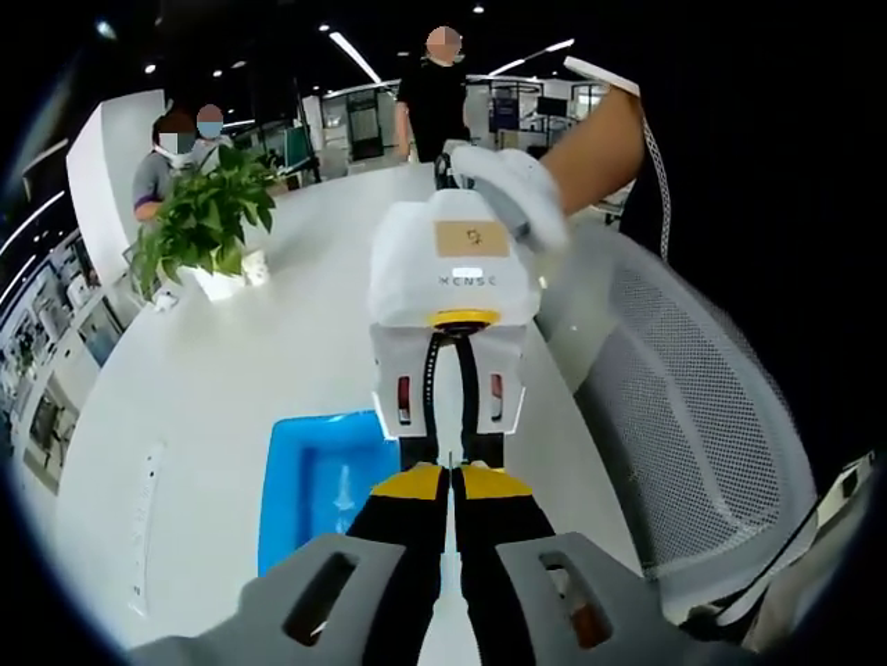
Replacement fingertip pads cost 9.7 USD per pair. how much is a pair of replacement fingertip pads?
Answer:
A pair costs 9.7 USD.
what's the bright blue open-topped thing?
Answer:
It's a blue plastic bin.
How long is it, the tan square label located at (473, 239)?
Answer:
2.5 cm
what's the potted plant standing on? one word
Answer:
Table
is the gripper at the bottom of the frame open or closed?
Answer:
Closed, or nearly so
